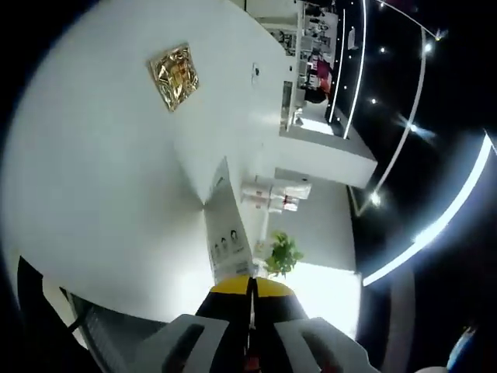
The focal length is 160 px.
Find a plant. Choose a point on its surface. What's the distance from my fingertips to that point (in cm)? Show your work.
Where the fingertips would meet: pixel (251, 266), depth ≈ 12.4 cm
Plant: pixel (283, 258), depth ≈ 118.3 cm
Ahead = object depth − fingertip depth = 118.3 − 12.4 = 105.9 cm
Right of the fingertips ≈ 22.4 cm
Down from the fingertips ≈ 36.8 cm
Distance = √(ahead² + right² + down²) = √(105.9² + 22.4² + 36.8²) = 114.3 cm
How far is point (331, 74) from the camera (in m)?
3.956
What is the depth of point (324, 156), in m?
2.629
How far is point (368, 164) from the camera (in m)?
2.418
